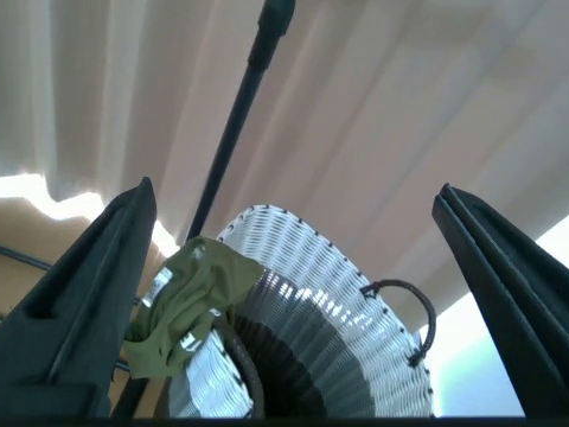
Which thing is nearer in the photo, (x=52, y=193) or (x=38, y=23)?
(x=38, y=23)

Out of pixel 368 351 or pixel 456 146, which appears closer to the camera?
pixel 368 351

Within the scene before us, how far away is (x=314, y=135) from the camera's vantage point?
902 millimetres

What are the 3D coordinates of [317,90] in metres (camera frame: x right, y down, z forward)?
(0.068, -0.263, 0.827)

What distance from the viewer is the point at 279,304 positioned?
81.9 cm

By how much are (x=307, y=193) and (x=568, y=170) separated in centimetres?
55.7

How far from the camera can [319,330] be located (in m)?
0.763

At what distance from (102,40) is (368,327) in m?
0.749

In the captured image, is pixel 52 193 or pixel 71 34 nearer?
pixel 71 34

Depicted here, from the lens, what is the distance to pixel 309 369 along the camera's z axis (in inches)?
31.21

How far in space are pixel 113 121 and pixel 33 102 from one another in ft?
0.586

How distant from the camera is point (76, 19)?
72.5cm

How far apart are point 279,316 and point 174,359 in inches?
15.87

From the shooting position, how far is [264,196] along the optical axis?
102.1 cm

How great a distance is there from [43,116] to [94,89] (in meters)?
0.159

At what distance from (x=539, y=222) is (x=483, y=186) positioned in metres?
0.143

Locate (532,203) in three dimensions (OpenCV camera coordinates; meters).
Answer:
(0.547, -0.022, 0.867)

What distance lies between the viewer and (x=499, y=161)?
91.5 cm

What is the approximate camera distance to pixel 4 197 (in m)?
0.943

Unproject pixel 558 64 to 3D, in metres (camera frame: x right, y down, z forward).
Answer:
(0.540, -0.293, 0.773)

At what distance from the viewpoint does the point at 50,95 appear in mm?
826
